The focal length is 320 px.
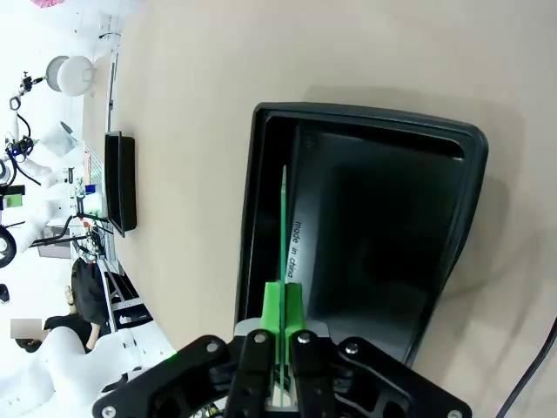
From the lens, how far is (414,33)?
0.133m

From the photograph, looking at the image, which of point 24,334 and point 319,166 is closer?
point 319,166

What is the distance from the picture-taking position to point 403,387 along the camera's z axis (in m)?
0.079

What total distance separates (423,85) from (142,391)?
6.87 inches

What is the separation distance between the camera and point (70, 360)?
57.2 cm

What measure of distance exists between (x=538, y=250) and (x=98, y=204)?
6.098 ft

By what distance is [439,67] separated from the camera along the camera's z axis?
0.128 m

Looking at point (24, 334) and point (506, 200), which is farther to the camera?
point (24, 334)

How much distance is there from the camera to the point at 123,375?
25.24 inches

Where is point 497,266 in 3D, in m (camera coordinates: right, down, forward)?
(0.103, 0.022, 0.119)

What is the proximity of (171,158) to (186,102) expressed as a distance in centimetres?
8.0

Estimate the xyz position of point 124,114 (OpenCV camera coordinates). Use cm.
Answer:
(-30.3, -20.5, 54.3)

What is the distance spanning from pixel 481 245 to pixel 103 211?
176.8cm

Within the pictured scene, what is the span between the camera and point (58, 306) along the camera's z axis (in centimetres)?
246.0

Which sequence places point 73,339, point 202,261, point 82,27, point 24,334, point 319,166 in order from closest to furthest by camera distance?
point 319,166, point 202,261, point 73,339, point 24,334, point 82,27

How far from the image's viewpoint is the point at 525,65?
0.094 metres

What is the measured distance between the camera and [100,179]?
1572 mm

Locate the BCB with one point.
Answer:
(285, 228)
